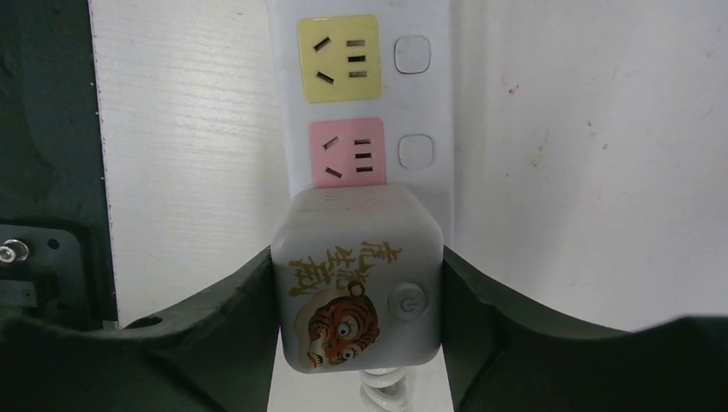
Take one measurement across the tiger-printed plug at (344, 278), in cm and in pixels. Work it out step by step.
Actual size ≈ 5.4 cm
Opposite edges: (277, 283), (439, 272)
Size in the image = √((439 − 277)² + (283 − 272)²) = 162 px
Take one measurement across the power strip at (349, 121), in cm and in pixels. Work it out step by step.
Actual size ≈ 7.6 cm
Opposite edges: (284, 123), (452, 119)
Size in the image = √((452 − 284)² + (123 − 119)²) = 168 px
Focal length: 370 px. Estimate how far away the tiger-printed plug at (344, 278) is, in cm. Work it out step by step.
Distance from the camera = focal length × actual size ÷ size in the image = 370 × 5.4 ÷ 162 = 12.3 cm
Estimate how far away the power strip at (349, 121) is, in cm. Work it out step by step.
Distance from the camera = focal length × actual size ÷ size in the image = 370 × 7.6 ÷ 168 = 16.7 cm
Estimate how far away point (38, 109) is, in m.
0.190
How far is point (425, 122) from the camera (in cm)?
16.9
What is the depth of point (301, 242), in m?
0.119
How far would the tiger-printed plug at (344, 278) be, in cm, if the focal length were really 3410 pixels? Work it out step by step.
Distance from the camera = focal length × actual size ÷ size in the image = 3410 × 5.4 ÷ 162 = 113.7 cm
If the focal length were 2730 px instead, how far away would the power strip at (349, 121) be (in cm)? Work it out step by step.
Distance from the camera = focal length × actual size ÷ size in the image = 2730 × 7.6 ÷ 168 = 123.5 cm
